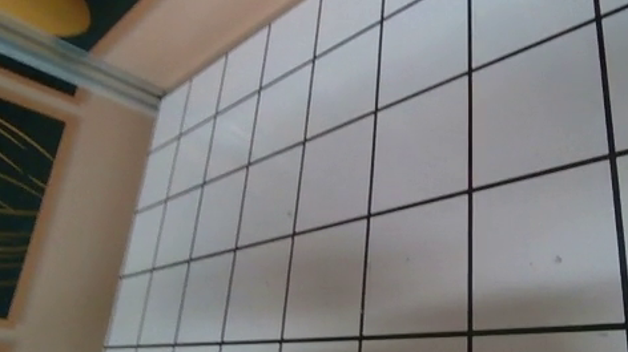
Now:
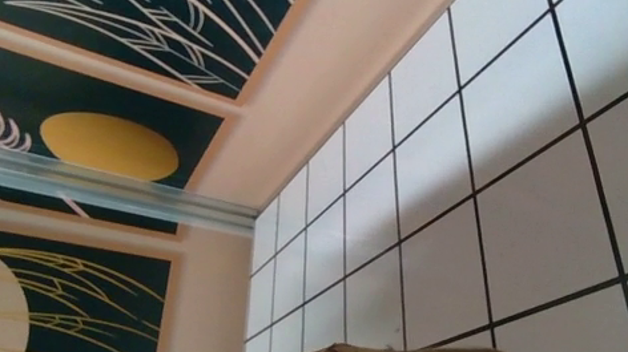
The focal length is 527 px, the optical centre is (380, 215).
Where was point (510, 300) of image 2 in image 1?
[387, 200]
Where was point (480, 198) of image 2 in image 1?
[380, 116]
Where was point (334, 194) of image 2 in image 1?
[249, 89]
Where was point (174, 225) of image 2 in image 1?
[73, 86]
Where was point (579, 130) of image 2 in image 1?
[467, 77]
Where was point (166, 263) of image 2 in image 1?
[60, 124]
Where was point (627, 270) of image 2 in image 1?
[475, 187]
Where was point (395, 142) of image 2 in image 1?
[316, 54]
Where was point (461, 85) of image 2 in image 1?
[383, 17]
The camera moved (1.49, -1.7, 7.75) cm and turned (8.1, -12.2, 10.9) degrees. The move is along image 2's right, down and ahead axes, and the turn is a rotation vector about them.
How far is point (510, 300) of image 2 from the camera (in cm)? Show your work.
In image 1: (387, 200)
Lens distortion: small
With the camera's turn undone = (387, 200) rotated by (-8.1, 12.2, -10.9) degrees = (505, 263)
Disparity in y = 263 - 300 = -37 px
Pixels from centre = 263 - 215 = 48 px
Depth = (focal length * move down - pixels from centre * move ahead) / disparity = (527 * (-1.7) - 48 * 7.75) / (-37) = (-895.9 - 372) / (-37) = -1267.9 / (-37) = 34.3 cm
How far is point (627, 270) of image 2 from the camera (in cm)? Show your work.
In image 1: (475, 187)
Lens distortion: small
With the camera's turn undone = (475, 187) rotated by (-8.1, 12.2, -10.9) degrees = (597, 232)
Disparity in y = 232 - 270 = -38 px
Pixels from centre = 232 - 215 = 17 px
Depth = (focal length * move down - pixels from centre * move ahead) / disparity = (527 * (-1.7) - 17 * 7.75) / (-38) = (-895.9 - 131.75) / (-38) = -1027.65 / (-38) = 27.0 cm
